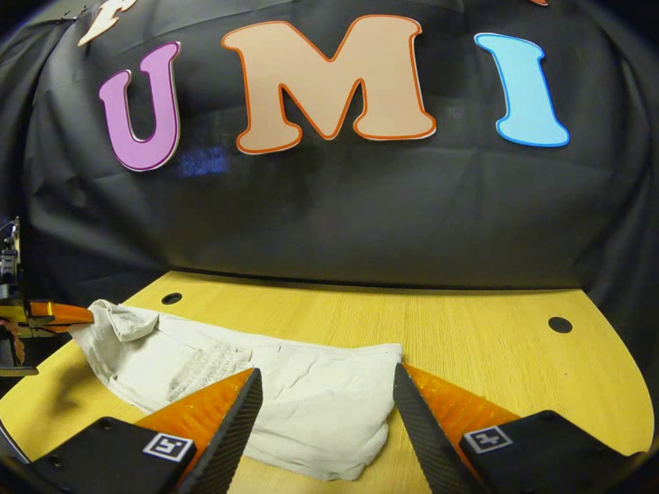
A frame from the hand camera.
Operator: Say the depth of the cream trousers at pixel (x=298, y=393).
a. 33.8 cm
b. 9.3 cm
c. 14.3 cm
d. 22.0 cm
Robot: a.
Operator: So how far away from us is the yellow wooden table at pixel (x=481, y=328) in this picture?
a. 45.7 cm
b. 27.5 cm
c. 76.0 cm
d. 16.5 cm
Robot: a.
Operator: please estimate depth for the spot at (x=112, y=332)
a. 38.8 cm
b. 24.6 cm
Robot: a.
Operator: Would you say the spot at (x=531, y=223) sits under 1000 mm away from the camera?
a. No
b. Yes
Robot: b.
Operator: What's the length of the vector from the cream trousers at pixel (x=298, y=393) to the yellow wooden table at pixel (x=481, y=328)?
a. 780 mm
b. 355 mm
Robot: b.
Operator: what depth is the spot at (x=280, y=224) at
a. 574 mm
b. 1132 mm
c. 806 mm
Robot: a.
